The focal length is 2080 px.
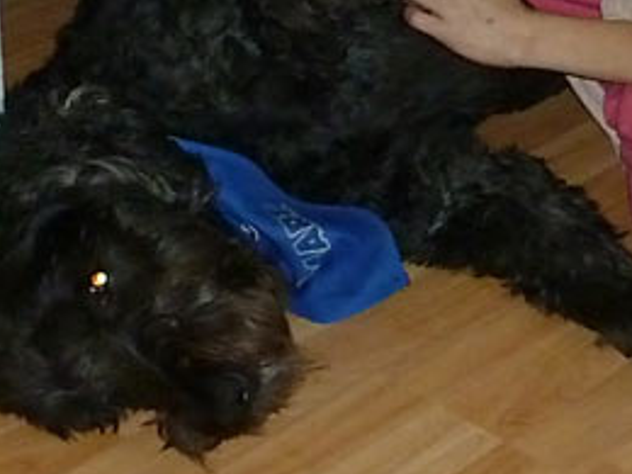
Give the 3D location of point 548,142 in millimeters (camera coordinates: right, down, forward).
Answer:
(284, -116, 2544)

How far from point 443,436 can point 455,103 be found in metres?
0.41

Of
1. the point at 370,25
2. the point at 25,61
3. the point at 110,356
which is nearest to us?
the point at 110,356

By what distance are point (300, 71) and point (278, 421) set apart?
1.17 feet

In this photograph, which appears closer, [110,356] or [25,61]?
[110,356]

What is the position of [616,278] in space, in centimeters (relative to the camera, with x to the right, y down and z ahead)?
(31, 4, 216)

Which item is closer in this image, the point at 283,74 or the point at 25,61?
the point at 283,74

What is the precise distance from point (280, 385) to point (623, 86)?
56cm

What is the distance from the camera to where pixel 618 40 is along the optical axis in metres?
2.11

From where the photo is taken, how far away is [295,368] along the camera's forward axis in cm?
200

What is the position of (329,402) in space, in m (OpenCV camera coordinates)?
(0.01, 0.16, 2.10)

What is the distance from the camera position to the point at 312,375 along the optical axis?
7.01 ft

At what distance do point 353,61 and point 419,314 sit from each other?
0.28 m

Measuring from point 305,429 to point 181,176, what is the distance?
0.90 ft

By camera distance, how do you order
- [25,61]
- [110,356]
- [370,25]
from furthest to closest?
[25,61] → [370,25] → [110,356]

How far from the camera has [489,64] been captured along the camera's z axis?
2181mm

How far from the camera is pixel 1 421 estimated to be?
6.85 ft

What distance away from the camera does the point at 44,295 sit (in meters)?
1.85

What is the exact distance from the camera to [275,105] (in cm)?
216

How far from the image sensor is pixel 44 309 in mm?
1851

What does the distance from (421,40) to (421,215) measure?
0.19 m

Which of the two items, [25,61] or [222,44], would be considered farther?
[25,61]

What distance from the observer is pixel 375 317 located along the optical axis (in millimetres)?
2225
